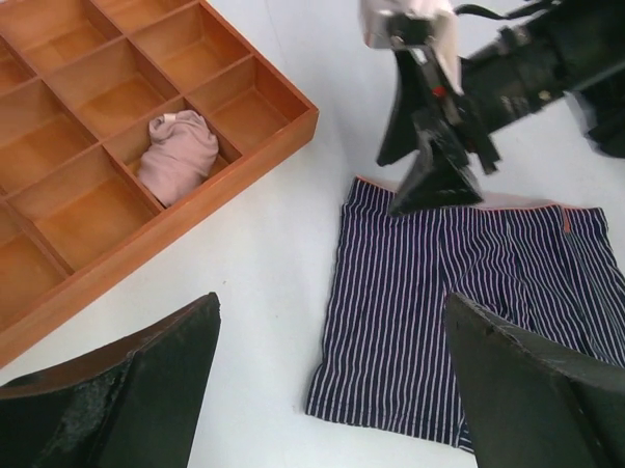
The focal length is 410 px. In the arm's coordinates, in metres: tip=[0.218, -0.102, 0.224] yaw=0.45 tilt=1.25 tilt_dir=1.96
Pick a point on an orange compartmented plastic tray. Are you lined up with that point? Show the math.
Orange compartmented plastic tray: at (93, 67)
Spot straight below the gripper: (288, 362)
Offset right in the image ≈ -0.195 m
Offset up in the image ≈ 0.262 m
Image right, in the arm's axes = (cos(yaw), sin(yaw)) = (cos(0.45), sin(0.45)) = (0.900, 0.435)
Image up, in the arm's axes = (-sin(yaw), cos(yaw)) = (-0.435, 0.900)
Move = offset right × image right + offset up × image up = -0.195 × (0.900, 0.435) + 0.262 × (-0.435, 0.900) = (-0.289, 0.151) m
New position = tip + move = (0.218, -0.102) + (-0.289, 0.151) = (-0.071, 0.049) m
Length of the move = √((-0.289)² + 0.151²) = 0.326 m
Lined up (within 0.02 m)? 0.326 ≥ 0.02, so no
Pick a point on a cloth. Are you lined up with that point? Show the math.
Cloth: at (179, 160)
Spot straight below the gripper: (288, 362)
Offset right in the image ≈ -0.104 m
Offset up in the image ≈ 0.165 m
Image right, in the arm's axes = (cos(yaw), sin(yaw)) = (cos(0.45), sin(0.45)) = (0.900, 0.435)
Image up, in the arm's axes = (-sin(yaw), cos(yaw)) = (-0.435, 0.900)
Move = offset right × image right + offset up × image up = -0.104 × (0.900, 0.435) + 0.165 × (-0.435, 0.900) = (-0.165, 0.103) m
New position = tip + move = (0.218, -0.102) + (-0.165, 0.103) = (0.053, 0.001) m
Length of the move = √((-0.165)² + 0.103²) = 0.195 m
Lined up (within 0.02 m)? 0.195 ≥ 0.02, so no
